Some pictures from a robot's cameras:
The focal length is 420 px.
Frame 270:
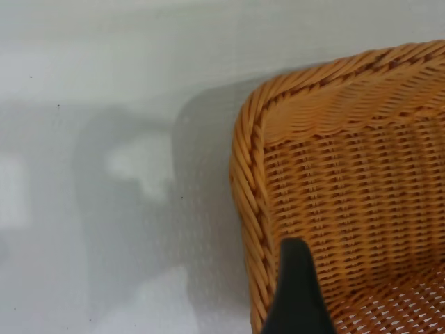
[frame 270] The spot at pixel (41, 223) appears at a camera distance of 0.227 m.
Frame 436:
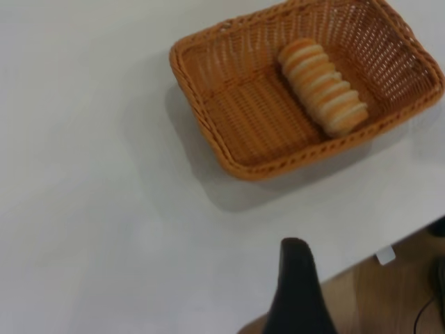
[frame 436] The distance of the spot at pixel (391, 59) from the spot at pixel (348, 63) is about 0.063 m.
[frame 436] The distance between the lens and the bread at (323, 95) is 0.509 m.
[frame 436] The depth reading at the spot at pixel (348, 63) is 0.587 m.
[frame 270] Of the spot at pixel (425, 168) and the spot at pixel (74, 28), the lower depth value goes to the spot at pixel (74, 28).
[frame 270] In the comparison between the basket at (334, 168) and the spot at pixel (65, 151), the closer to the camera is the spot at pixel (65, 151).
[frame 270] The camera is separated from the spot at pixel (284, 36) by 0.280 m.
